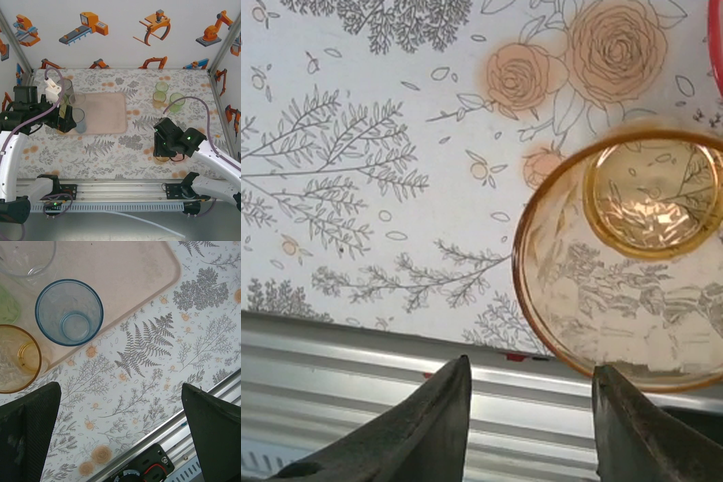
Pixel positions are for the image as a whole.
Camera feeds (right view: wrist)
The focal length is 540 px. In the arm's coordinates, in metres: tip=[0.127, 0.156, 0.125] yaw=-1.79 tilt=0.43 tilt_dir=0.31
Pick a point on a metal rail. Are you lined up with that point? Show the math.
Metal rail: pixel (371, 362)
Where the gripper would land: (590, 231)
Offset right in the image ≈ -0.125 m
Offset up in the image ≈ -0.093 m
Image right, in the arm's axes = (cos(yaw), sin(yaw)) = (cos(-1.79), sin(-1.79)) = (-0.217, -0.976)
Image up, in the arm's axes = (-sin(yaw), cos(yaw)) = (0.976, -0.217)
Move = offset right × image right + offset up × image up = -0.125 × (-0.217, -0.976) + (-0.093) × (0.976, -0.217) = (-0.064, 0.142) m
New position = tip + move = (0.127, 0.156) + (-0.064, 0.142) = (0.063, 0.298) m
Length of the move = √((-0.064)² + 0.142²) = 0.156 m
Lined up (within 0.02 m)? 0.156 ≥ 0.02, so no
